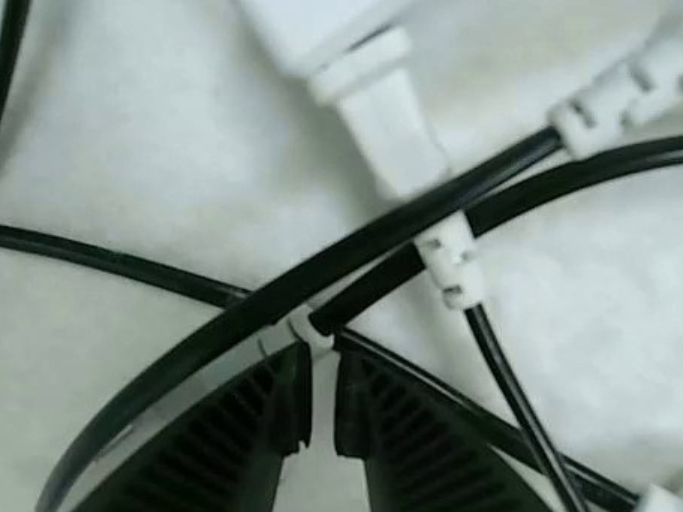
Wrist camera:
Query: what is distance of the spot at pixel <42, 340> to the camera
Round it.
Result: That's 5 inches.
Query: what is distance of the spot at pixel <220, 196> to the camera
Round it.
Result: That's 5 inches.
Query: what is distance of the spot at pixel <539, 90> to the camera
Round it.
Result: That's 4 inches.
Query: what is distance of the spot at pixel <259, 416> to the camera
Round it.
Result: That's 4 inches.
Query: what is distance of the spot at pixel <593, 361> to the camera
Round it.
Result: That's 5 inches.
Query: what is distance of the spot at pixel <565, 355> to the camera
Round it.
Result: That's 5 inches.
